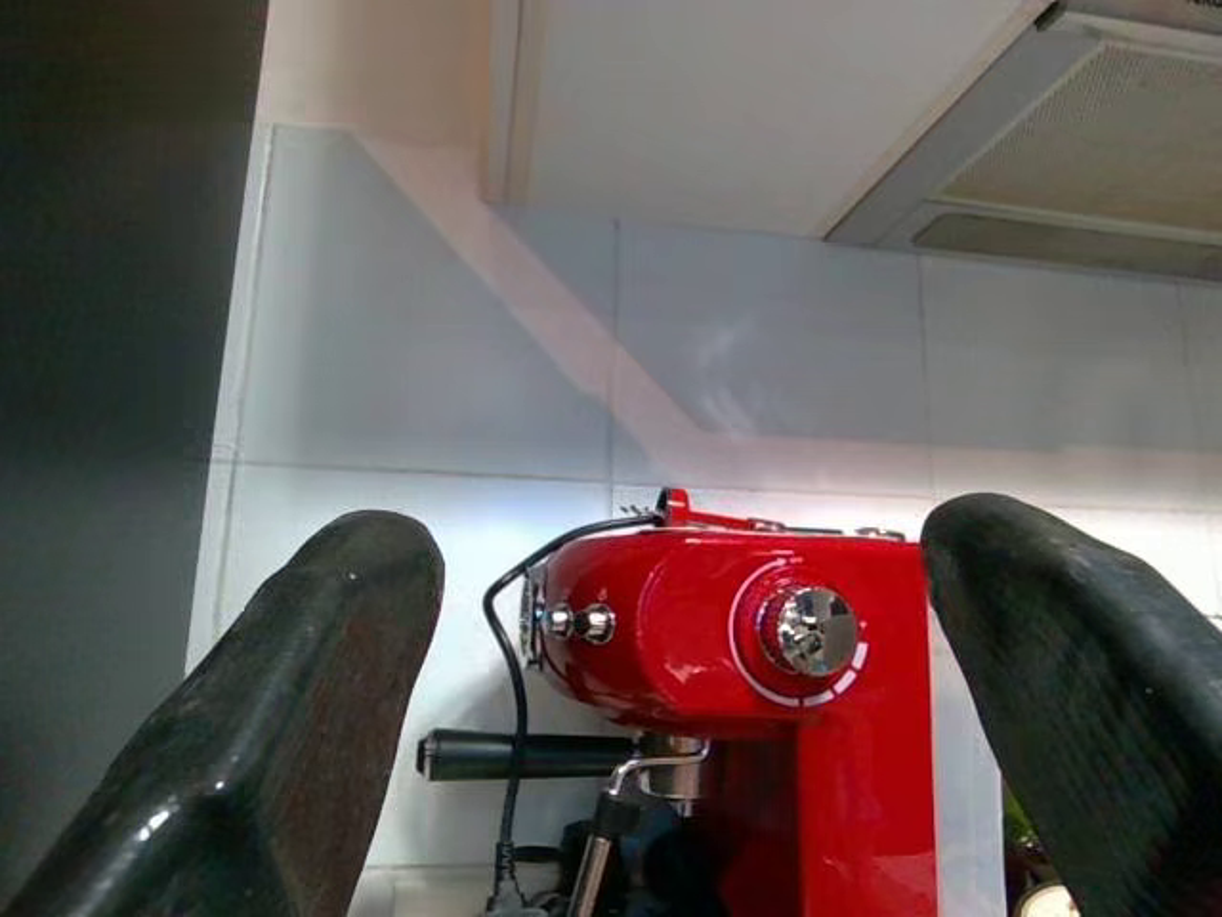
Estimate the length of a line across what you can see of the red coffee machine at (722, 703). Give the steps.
Physical span ≈ 18.0 cm
Edges: (589, 703), (930, 703)
Span in the image = 930 - 589 = 341 px
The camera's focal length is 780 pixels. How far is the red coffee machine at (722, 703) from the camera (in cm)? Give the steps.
Depth = focal length · physical span / span in the image = 780 · 18.0 / 341 = 41.2 cm
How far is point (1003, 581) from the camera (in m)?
0.082
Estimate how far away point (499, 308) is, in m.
0.650
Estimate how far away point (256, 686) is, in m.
0.062
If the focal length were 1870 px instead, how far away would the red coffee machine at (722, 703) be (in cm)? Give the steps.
Depth = focal length · physical span / span in the image = 1870 · 18.0 / 341 = 98.7 cm
